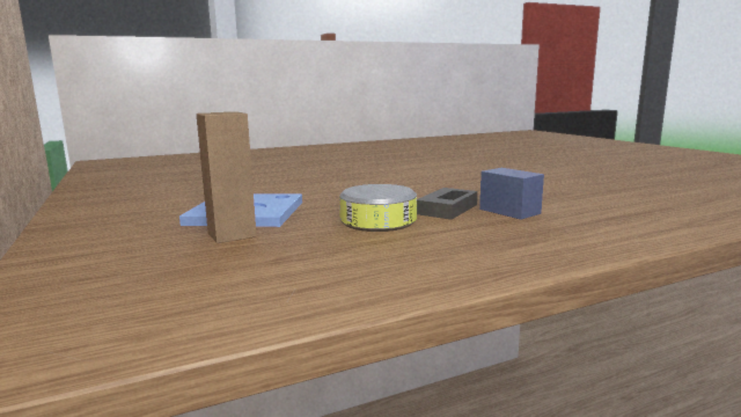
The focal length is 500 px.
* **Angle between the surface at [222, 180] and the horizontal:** 90 degrees
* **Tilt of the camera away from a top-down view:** 76 degrees
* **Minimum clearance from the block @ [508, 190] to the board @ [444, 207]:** 1 centimeter
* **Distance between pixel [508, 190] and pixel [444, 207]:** 8 centimeters
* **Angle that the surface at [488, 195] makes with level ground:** 90 degrees
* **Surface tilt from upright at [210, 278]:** 90 degrees
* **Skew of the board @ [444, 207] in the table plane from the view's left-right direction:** 58 degrees
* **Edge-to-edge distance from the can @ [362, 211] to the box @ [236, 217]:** 9 centimeters
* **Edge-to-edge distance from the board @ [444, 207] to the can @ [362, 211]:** 1 centimeter
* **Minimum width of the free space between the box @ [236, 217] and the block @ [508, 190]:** 27 centimeters
